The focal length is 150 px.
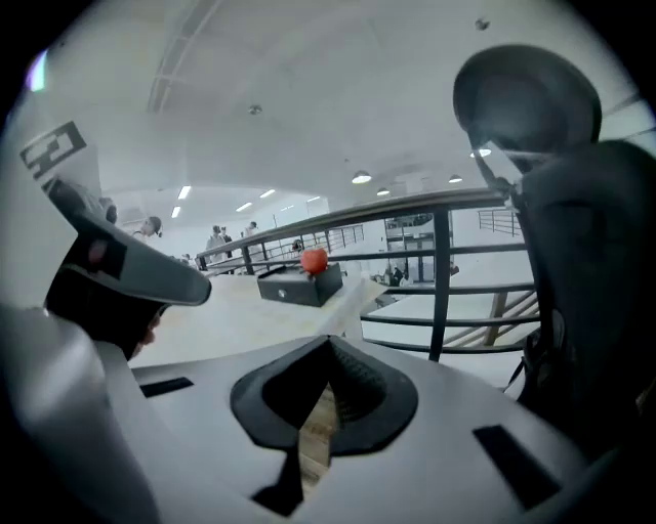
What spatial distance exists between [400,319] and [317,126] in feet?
14.13

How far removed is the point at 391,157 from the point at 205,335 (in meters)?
6.12

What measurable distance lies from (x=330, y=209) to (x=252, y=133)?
3.96 m

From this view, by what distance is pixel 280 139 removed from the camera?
128.43 inches

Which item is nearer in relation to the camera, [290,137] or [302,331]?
[302,331]

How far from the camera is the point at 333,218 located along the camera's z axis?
2.451 feet

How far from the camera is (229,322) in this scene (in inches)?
13.97

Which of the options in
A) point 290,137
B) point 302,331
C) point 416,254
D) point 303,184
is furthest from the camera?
point 303,184

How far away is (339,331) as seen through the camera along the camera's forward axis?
0.35 metres

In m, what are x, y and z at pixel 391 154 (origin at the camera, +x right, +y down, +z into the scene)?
(2.013, -3.556, 4.366)

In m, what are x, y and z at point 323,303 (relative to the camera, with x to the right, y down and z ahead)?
(-0.018, 0.109, 0.387)

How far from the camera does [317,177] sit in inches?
184.74

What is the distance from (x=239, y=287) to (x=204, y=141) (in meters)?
3.06

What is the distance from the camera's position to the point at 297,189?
398.8 cm

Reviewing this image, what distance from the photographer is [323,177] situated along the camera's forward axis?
4.97m

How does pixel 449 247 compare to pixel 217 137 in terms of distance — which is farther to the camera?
pixel 217 137

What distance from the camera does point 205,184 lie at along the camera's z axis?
6.875ft
